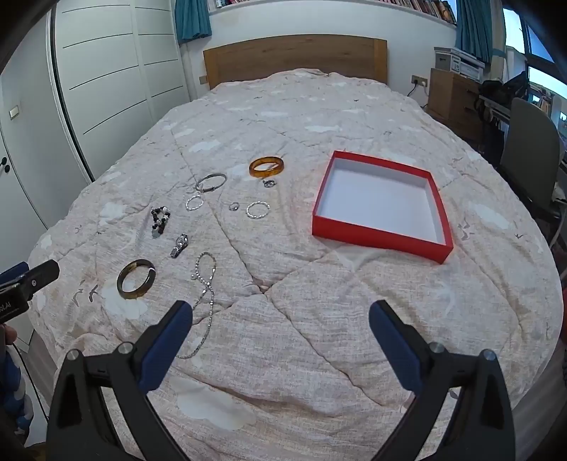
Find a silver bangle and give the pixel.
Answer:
(211,183)

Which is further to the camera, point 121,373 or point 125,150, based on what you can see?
point 125,150

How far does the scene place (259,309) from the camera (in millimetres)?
240

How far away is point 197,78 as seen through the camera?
156.4cm

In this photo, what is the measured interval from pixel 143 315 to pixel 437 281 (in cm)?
39.4

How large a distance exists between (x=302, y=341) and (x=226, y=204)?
26.4 cm

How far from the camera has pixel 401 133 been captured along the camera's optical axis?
1.921 feet

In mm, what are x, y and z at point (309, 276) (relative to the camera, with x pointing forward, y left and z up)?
(258, -34, -45)

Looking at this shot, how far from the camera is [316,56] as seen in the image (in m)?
1.286

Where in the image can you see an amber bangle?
[266,167]

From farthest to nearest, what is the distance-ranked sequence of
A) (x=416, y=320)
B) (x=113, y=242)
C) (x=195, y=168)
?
(x=195, y=168), (x=113, y=242), (x=416, y=320)

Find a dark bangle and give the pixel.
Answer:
(136, 279)

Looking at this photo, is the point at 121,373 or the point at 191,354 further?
the point at 191,354

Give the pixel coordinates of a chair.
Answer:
(528, 149)

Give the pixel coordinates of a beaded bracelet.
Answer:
(159,219)

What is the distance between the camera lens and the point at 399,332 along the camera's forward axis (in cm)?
7.3

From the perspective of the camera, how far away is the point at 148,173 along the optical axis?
50.2cm

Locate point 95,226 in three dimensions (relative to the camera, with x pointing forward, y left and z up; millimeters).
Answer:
(385, 446, 30)

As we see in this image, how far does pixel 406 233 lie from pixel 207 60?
2.099 meters

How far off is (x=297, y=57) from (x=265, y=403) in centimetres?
201.2

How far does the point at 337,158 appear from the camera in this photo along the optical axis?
1.326 ft

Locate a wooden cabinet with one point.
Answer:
(449,95)

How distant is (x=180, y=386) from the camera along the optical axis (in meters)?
0.183
